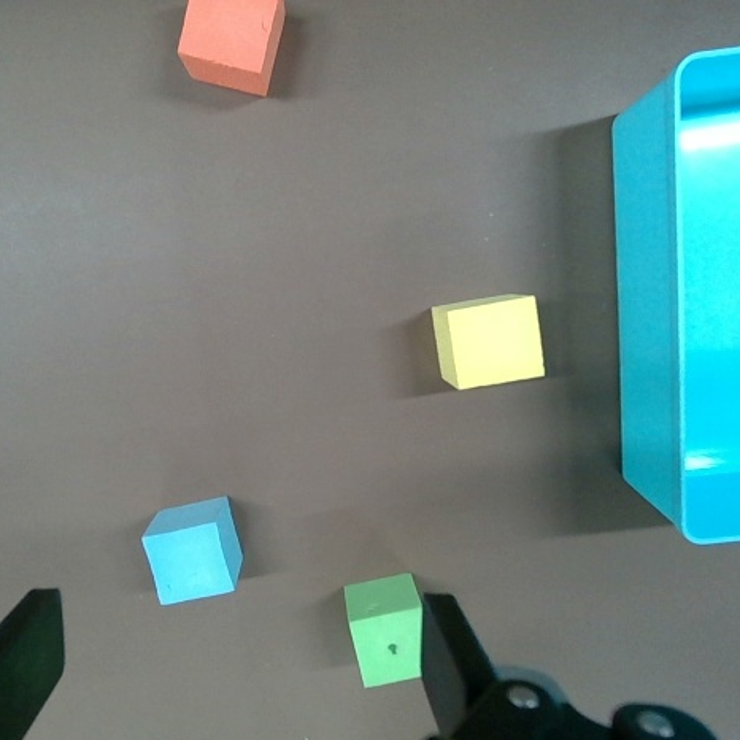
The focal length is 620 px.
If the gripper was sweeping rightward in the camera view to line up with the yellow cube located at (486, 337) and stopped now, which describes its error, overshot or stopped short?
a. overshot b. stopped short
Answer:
b
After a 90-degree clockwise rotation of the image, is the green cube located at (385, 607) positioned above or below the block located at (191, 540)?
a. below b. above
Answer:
a
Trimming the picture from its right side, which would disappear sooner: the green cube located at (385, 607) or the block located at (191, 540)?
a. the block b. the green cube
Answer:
b
